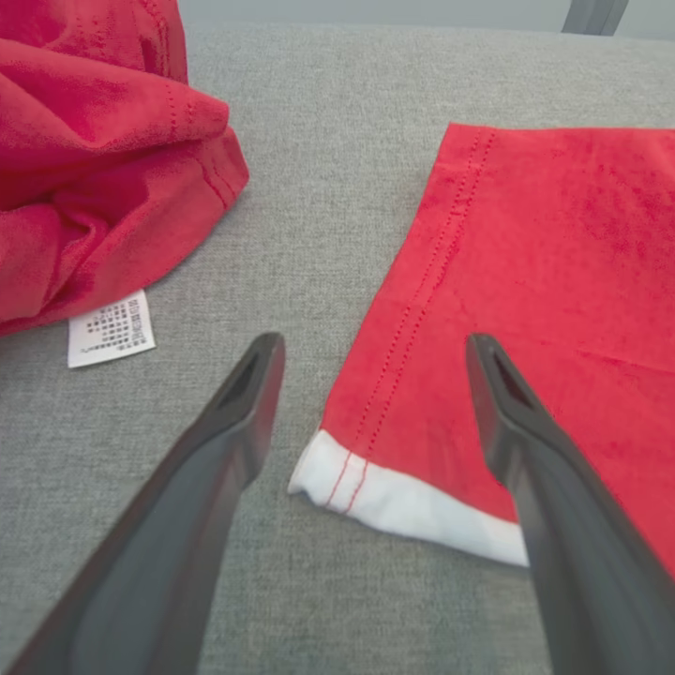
### What's the actual width across the white label, in inches? A rough figure will do. Tell me briefly.
Around 1 inch across.

### At what distance from the camera does the red garment seen at 5,170 appear, in inches? A rough figure will do. Tell me briefly.
Estimated at 5 inches.

### Estimate the distance that separates the white label seen at 109,331 and the red garment seen at 5,170. Answer in inches. A rough figure will do. Tell me briefly.
Somewhere around 2 inches.

